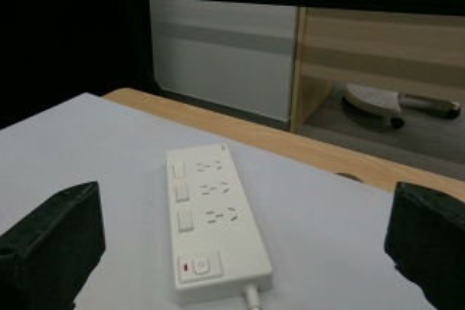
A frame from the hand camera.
[request] width of the power strip?
[1] 83 mm
[2] 138 mm
[3] 50 mm
[4] 230 mm
[reply] 1
